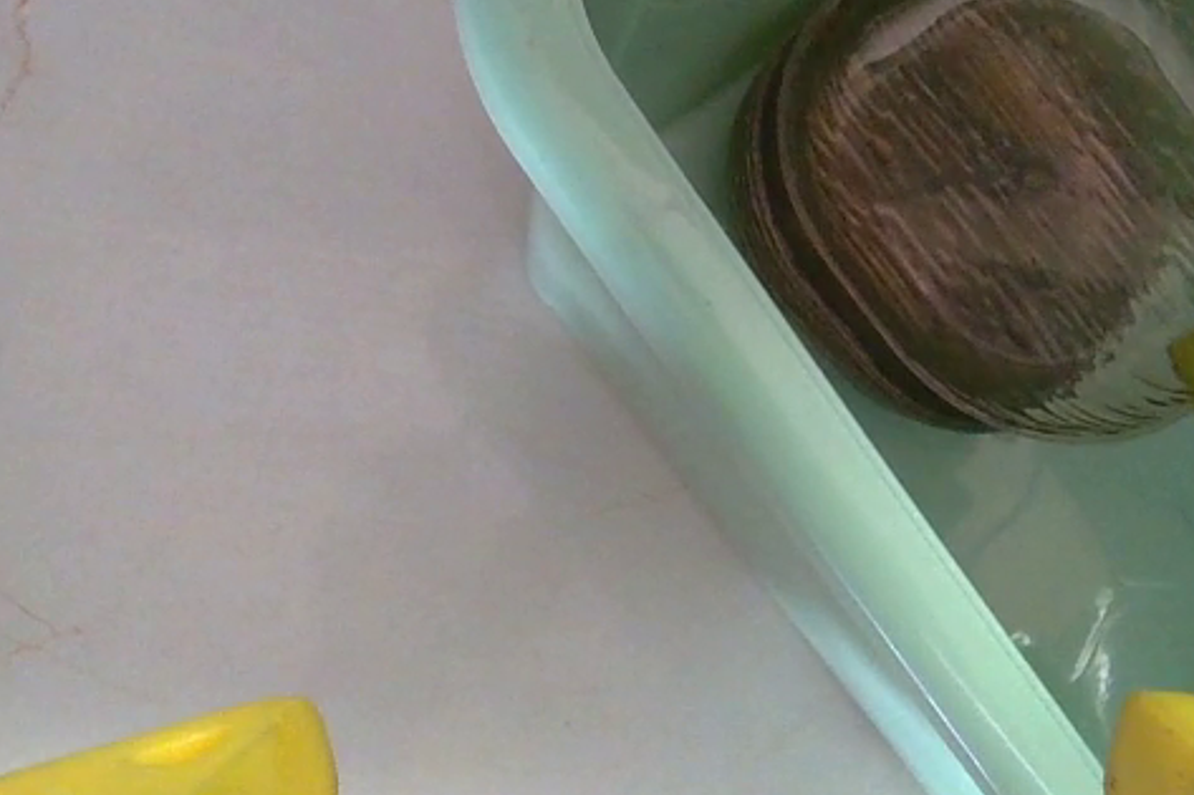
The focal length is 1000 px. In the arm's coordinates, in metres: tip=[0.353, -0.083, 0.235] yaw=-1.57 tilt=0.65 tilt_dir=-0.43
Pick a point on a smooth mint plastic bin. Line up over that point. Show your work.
Smooth mint plastic bin: pixel (591, 36)
Where the gripper would land: (504, 585)
Error right in the picture ≈ -0.008 m (measured parallel to the ground, though from here the point appears right of the landing spot)
Error up in the picture ≈ 0.080 m
Picture right, in the arm's axes = (cos(yaw), sin(yaw)) = (cos(-1.57), sin(-1.57)) = (0.001, -1.000)
Picture up, in the arm's axes = (-sin(yaw), cos(yaw)) = (1.000, 0.001)
Move = error right × picture right + error up × picture up = -0.008 × (0.001, -1.000) + 0.080 × (1.000, 0.001) = (0.080, 0.008) m
New position = tip + move = (0.353, -0.083) + (0.080, 0.008) = (0.433, -0.075) m
Length of the move = √(0.080² + 0.008²) = 0.080 m
Lined up already (within 0.02 m)? 0.080 ≥ 0.02, so no
